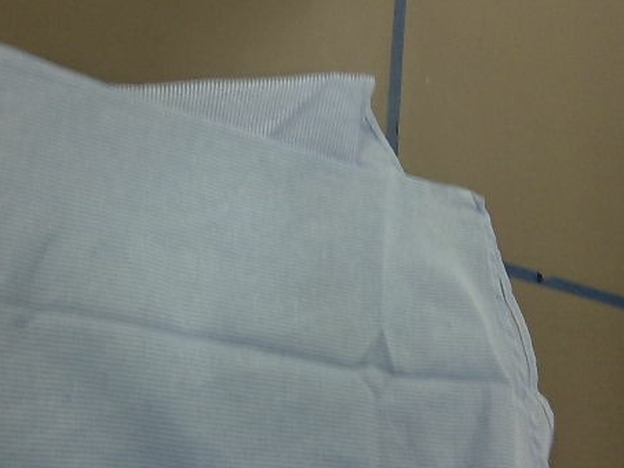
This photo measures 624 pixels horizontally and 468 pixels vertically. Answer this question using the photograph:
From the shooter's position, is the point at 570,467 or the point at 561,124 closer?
the point at 570,467

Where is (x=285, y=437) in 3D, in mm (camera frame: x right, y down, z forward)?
(-15, 116, 364)

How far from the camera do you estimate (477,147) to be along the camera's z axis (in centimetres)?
49.8

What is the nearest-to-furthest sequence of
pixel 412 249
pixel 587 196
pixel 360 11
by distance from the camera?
pixel 412 249
pixel 360 11
pixel 587 196

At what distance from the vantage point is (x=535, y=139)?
52.9cm

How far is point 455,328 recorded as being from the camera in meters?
0.441

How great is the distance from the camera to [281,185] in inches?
15.97

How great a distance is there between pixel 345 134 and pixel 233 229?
0.113 m

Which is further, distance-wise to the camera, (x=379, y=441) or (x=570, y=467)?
(x=570, y=467)

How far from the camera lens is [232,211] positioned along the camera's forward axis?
38.5cm

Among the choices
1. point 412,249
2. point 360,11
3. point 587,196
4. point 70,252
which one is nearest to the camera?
point 70,252

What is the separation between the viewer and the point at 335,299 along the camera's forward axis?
0.405 meters

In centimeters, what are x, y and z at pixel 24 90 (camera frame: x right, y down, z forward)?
(-16.4, -8.2, 35.4)

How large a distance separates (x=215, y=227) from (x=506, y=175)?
244 mm

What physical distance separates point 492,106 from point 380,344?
0.224 metres

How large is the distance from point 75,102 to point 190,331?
0.490ft

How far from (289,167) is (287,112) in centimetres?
4.1

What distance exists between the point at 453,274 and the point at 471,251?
0.025 meters

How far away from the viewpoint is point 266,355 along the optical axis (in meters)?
0.372

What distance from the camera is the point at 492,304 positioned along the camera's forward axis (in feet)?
1.512

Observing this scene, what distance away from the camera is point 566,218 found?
20.43 inches

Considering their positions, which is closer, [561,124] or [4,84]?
[4,84]

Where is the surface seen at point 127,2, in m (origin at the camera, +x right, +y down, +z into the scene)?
(-0.119, -0.151, 0.409)
